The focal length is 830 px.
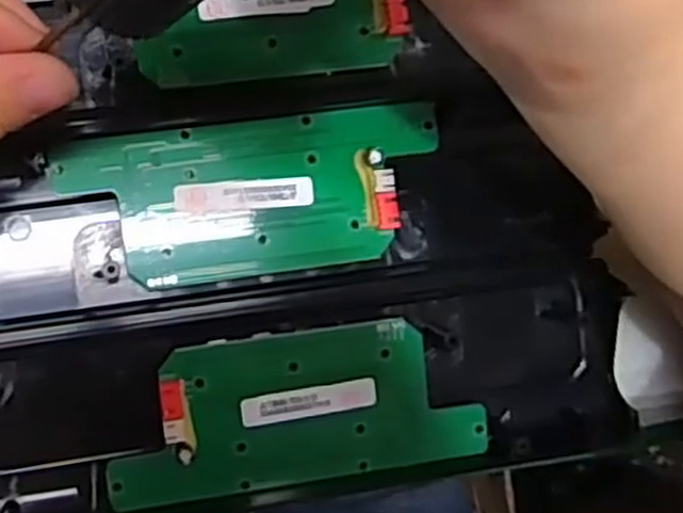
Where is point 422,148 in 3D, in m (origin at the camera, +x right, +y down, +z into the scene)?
(0.028, -0.039, 0.308)

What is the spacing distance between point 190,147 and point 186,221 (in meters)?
0.03

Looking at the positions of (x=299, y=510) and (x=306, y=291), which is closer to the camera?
(x=306, y=291)

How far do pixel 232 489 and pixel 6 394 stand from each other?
0.283 feet

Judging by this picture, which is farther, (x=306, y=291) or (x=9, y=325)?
(x=306, y=291)

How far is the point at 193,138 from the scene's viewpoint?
0.29 m

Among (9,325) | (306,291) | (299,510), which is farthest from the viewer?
(299,510)

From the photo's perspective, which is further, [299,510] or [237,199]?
[299,510]

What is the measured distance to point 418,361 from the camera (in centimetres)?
30.7

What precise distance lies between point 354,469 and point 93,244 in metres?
0.12

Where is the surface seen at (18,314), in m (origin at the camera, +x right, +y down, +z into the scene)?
(-0.112, 0.020, 0.274)

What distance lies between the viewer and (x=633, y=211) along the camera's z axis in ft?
0.80

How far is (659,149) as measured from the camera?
0.679ft

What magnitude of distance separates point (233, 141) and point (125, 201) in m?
0.04

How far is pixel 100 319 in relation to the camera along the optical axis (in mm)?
281

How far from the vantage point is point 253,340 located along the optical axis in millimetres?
294

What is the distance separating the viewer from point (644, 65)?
0.603ft

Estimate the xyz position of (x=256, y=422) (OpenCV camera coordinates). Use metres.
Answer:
(-0.031, 0.059, 0.293)

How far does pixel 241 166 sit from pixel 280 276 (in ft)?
0.14

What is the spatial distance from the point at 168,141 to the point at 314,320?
83mm

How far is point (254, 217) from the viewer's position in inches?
11.37

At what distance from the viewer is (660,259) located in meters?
0.26

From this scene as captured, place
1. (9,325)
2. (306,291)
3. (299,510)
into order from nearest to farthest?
(9,325), (306,291), (299,510)
